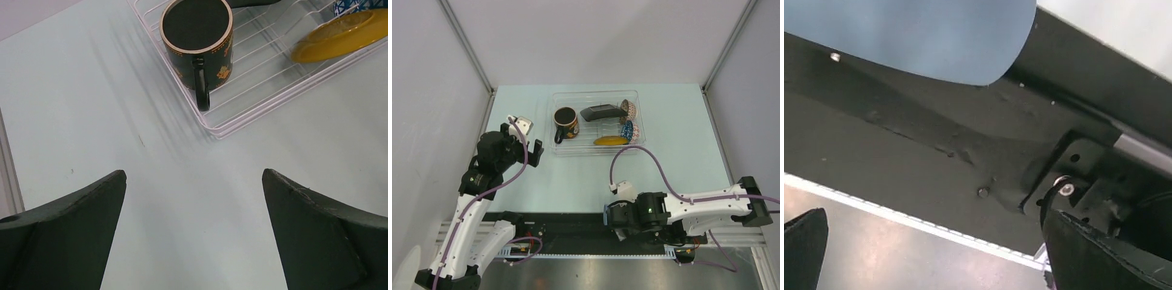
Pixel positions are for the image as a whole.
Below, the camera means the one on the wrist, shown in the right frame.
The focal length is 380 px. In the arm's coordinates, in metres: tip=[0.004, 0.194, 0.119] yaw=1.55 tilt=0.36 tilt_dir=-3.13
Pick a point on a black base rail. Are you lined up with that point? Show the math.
Black base rail: pixel (915, 124)
Spot straight below the gripper: (939, 119)
Error right in the image ≈ -0.015 m
Error up in the image ≈ -0.003 m
Image right, in the arm's axes = (cos(yaw), sin(yaw)) = (cos(1.55), sin(1.55)) = (0.021, 1.000)
Image up, in the arm's axes = (-sin(yaw), cos(yaw)) = (-1.000, 0.021)
Move = error right × image right + error up × image up = -0.015 × (0.021, 1.000) + (-0.003) × (-1.000, 0.021) = (0.003, -0.015) m
Target = tip + move = (0.004, 0.194) + (0.003, -0.015) = (0.007, 0.179) m
Length of the move = √(0.003² + (-0.015)²) = 0.015 m
Lined up (within 0.02 m)? 0.015 < 0.02, so yes
